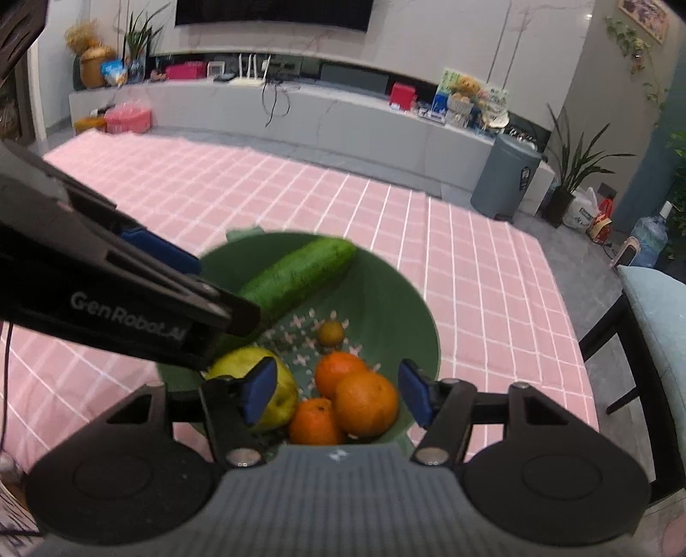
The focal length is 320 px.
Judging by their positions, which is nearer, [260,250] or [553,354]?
[260,250]

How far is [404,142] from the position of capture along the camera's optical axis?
1513 millimetres

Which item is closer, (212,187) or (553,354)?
(553,354)

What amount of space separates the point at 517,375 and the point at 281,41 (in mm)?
1995

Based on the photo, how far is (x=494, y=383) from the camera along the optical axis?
0.290 meters

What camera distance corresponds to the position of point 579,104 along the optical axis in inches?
49.12

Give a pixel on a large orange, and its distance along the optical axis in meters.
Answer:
(366, 403), 0.190 meters

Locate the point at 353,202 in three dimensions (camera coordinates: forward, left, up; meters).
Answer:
(0.481, -0.021, 0.135)

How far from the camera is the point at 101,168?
0.467 meters

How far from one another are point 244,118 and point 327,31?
0.703 metres

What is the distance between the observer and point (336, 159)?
157.9 centimetres

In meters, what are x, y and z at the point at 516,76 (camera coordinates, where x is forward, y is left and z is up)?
(1.298, -0.994, 1.203)

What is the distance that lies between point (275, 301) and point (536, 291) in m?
0.386

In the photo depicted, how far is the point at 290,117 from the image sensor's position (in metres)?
1.526

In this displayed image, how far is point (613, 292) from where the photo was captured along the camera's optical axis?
4.199 feet

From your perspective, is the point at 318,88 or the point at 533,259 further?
the point at 318,88

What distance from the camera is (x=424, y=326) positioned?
23.2cm

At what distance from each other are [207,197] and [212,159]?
0.476 ft
